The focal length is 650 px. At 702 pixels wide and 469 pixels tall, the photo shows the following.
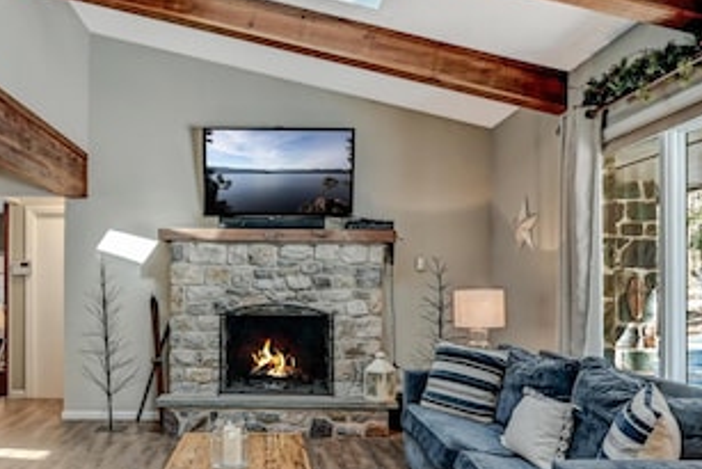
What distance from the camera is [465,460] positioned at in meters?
3.05

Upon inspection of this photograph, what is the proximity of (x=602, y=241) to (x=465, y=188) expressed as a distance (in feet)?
6.34

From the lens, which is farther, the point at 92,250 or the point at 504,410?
the point at 92,250

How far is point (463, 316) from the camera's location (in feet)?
16.8

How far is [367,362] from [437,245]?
50.8 inches

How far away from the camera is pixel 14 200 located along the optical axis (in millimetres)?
5954

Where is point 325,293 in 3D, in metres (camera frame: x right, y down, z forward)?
(-0.25, 0.53, 5.75)

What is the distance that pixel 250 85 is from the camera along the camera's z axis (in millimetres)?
5978

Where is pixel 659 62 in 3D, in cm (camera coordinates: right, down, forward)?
(156, -87, 369)

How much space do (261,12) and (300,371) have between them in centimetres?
300

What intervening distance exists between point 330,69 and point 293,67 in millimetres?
337

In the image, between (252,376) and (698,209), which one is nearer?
(698,209)

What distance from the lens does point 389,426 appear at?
549 centimetres

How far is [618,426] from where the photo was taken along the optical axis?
2620 millimetres

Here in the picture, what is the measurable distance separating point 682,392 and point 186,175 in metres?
4.24

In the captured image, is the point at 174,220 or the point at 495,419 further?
the point at 174,220

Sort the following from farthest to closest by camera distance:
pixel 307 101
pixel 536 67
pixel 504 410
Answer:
pixel 307 101 > pixel 536 67 > pixel 504 410

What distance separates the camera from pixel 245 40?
16.8 feet

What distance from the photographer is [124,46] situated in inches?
231

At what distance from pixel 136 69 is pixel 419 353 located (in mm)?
3669

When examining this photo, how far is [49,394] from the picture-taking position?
6647mm

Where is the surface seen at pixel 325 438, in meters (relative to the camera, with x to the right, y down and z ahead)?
(-0.22, 1.67, 5.27)

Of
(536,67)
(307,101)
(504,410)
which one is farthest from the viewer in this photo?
(307,101)
